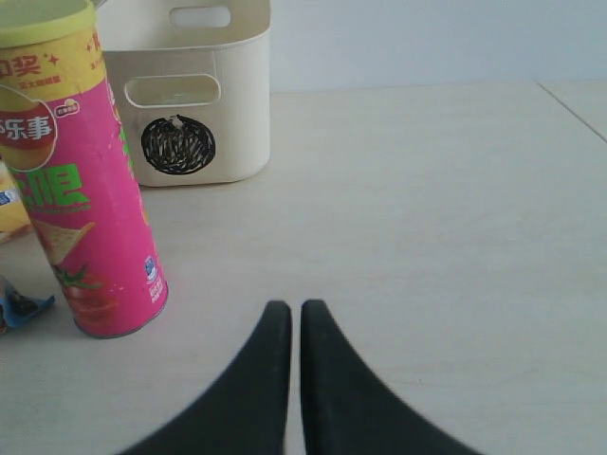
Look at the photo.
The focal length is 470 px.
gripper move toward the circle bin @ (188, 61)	Left 88 mm, up 50 mm and forward 298 mm.
